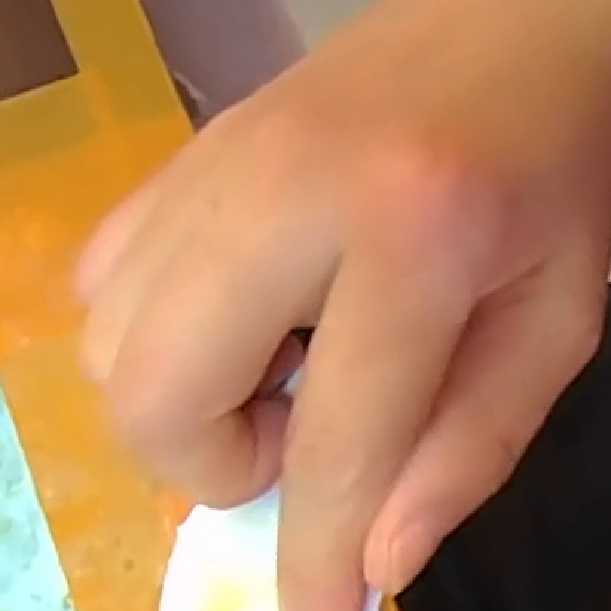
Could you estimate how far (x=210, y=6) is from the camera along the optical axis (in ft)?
3.66

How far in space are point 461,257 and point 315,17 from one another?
105.7 centimetres

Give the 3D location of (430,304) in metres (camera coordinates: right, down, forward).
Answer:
(0.018, 0.000, 0.161)

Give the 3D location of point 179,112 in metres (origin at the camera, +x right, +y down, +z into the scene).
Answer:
(-0.028, -0.042, 0.234)

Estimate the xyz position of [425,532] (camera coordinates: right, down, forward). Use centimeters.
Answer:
(1.8, 3.5, 16.7)

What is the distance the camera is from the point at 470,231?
0.530 ft

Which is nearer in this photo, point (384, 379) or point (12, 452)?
point (384, 379)

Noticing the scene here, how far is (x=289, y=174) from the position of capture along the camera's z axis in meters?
0.16

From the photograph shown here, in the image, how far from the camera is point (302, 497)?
167mm

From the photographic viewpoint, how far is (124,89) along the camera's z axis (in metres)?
0.23

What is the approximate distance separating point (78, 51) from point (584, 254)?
121mm

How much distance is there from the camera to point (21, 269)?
21.5 centimetres

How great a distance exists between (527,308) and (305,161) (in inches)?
1.86

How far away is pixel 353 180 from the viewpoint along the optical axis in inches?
6.35

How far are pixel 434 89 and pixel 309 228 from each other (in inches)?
1.36

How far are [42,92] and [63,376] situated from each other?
6.6cm

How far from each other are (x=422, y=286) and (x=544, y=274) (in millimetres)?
33

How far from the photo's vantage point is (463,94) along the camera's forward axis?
6.96 inches

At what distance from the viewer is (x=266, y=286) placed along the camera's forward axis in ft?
0.53
